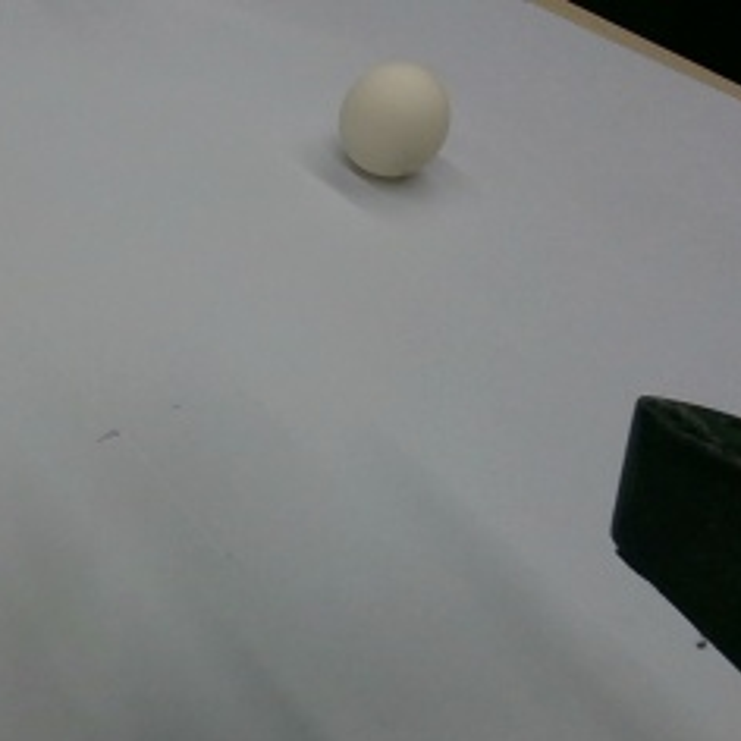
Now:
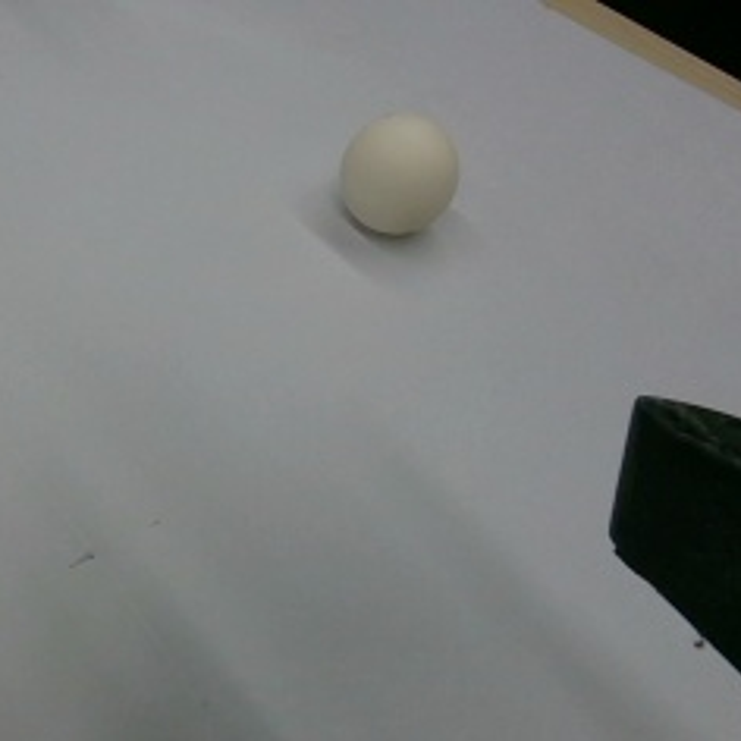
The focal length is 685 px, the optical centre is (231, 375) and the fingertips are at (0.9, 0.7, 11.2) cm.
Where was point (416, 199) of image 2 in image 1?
[411, 143]
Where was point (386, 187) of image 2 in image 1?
[383, 132]
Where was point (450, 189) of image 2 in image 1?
[443, 132]
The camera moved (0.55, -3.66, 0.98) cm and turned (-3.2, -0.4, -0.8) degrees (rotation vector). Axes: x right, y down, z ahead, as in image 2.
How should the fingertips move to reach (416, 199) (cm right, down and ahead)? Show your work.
In image 1: (411, 143)
Lens distortion: small
Corrected for the turn = (411, 143) rotated by (3.2, 0.4, 0.8) degrees = (423, 102)
Parallax in y = 102 − 199 = -97 px
Pixels from centre = 102 − 375 = -273 px
Depth = (focal length × move down − pixels from centre × move ahead) ÷ parallax = (685 × (-3.66) − (-273) × 0.98) ÷ (-97) = (-2507.1 − (-267.54)) ÷ (-97) = -2239.56 ÷ (-97) = 23.1 cm
Right of the camera = (x − centre x) × depth ÷ focal length = (416 − 231) × 23.1 ÷ 685 = 6.2 cm
Down from the camera = (y − centre y) × depth ÷ focal length = (199 − 375) × 23.1 ÷ 685 = -5.9 cm
From the fingertips = (right, down, depth) − fingertips = (6.2, -5.9, 23.1) − (0.9, 0.7, 11.2) = (5.3, -6.6, 11.9) cm
If I closed now, would that point be between the fingertips? no
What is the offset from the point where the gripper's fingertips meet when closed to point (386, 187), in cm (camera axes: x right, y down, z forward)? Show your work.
In image 1: (383, 132)
Lens distortion: small
Corrected for the turn = (383, 132) rotated by (3.2, 0.4, 0.8) degrees = (395, 90)
Parallax in y = 90 − 187 = -97 px
Pixels from centre = 90 − 375 = -285 px
Depth = (focal length × move down − pixels from centre × move ahead) ÷ parallax = (685 × (-3.66) − (-285) × 0.98) ÷ (-97) = (-2507.1 − (-279.3)) ÷ (-97) = -2227.8 ÷ (-97) = 23.0 cm
Right of the camera = (x − centre x) × depth ÷ focal length = (386 − 231) × 23.0 ÷ 685 = 5.2 cm
Down from the camera = (y − centre y) × depth ÷ focal length = (187 − 375) × 23.0 ÷ 685 = -6.3 cm
From the fingertips = (right, down, depth) − fingertips = (5.2, -6.3, 23.0) − (0.9, 0.7, 11.2) = (4.3, -7.0, 11.8) cm
If I closed now, would that point be between the fingertips? no
